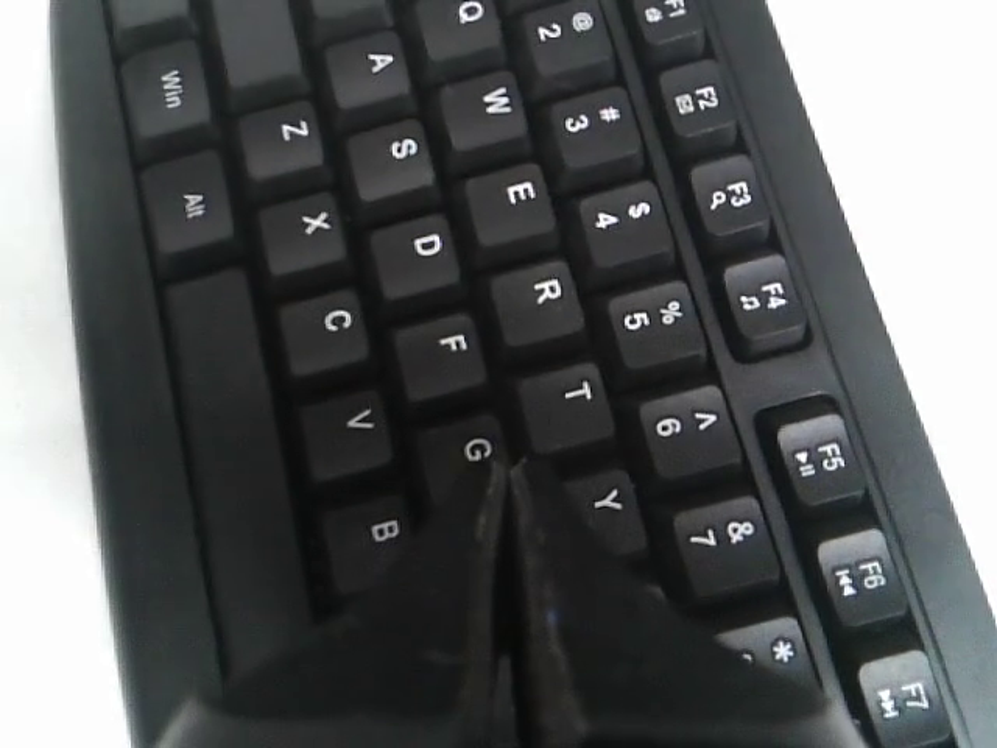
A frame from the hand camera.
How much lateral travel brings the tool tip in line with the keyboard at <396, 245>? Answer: The lateral offset of the keyboard at <396, 245> from the gripper fingertips is 1.9 cm left.
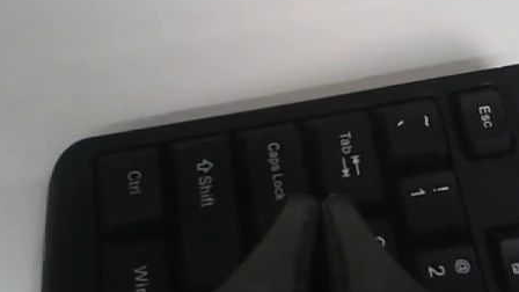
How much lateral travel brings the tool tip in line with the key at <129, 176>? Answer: The lateral offset of the key at <129, 176> from the gripper fingertips is 4.9 cm left.
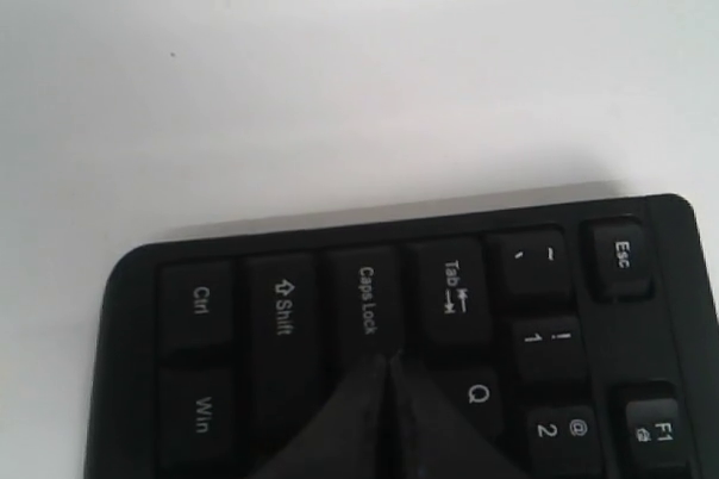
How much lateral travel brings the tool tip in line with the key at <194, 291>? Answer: The lateral offset of the key at <194, 291> from the gripper fingertips is 4.3 cm left.
